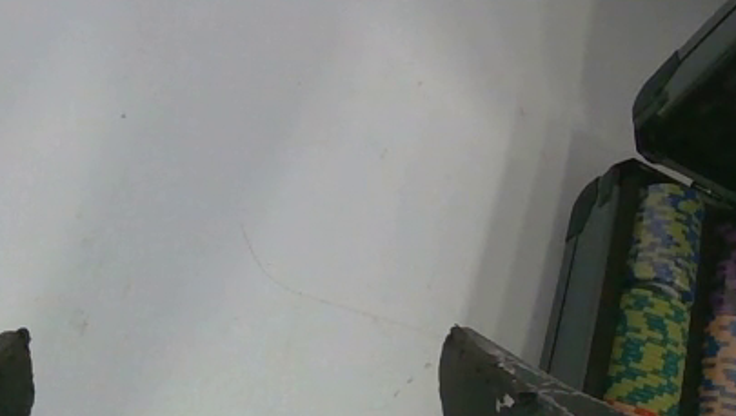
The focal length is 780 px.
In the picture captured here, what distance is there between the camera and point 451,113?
0.531m

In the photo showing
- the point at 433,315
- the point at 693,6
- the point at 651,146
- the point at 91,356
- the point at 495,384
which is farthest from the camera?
the point at 693,6

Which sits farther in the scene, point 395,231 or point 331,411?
point 395,231

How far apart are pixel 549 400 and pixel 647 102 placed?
0.423 meters

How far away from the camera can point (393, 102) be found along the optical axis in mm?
517

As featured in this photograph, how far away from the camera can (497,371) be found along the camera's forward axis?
121 millimetres

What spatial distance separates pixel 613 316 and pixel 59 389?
0.959 feet

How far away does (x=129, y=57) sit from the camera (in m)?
0.458

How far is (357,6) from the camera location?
543 mm

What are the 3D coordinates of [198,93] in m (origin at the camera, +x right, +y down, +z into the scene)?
(-0.102, -0.069, 0.464)

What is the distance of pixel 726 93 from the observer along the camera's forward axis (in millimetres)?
463

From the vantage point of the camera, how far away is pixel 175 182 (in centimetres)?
43.3

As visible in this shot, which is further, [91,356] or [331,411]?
[331,411]

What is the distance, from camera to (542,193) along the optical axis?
530mm

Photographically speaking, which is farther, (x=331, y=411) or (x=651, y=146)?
(x=651, y=146)

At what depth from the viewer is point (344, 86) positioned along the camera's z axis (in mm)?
508

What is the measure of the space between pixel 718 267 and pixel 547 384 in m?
0.405

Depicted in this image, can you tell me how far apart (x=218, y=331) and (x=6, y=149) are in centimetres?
15.3

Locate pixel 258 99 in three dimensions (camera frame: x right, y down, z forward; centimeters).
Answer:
(-6.8, -6.7, 47.9)

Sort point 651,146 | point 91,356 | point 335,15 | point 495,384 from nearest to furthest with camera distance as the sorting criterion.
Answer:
point 495,384
point 91,356
point 651,146
point 335,15

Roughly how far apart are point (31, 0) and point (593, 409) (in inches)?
17.36

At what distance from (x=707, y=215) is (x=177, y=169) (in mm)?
311

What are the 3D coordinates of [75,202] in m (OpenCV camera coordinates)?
(-0.158, -0.003, 0.405)
